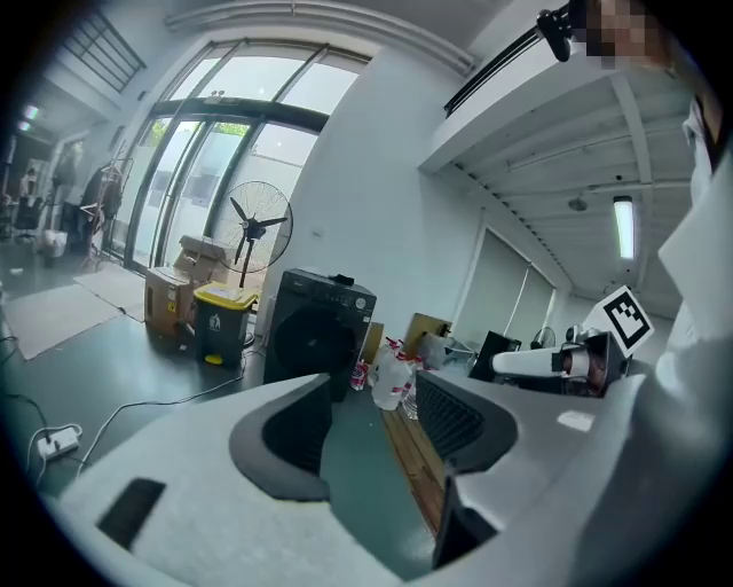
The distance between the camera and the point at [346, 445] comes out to 3 feet.
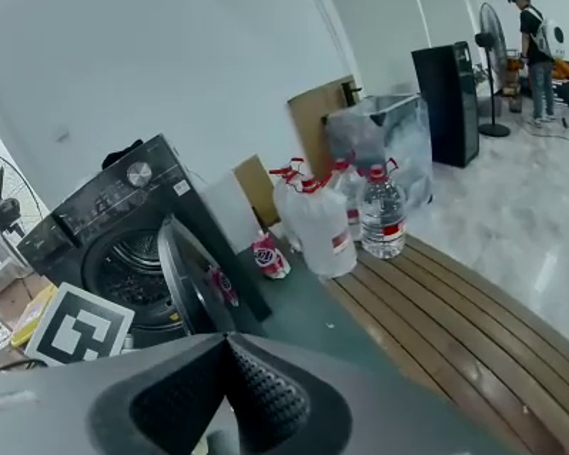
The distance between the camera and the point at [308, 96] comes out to 5 feet.
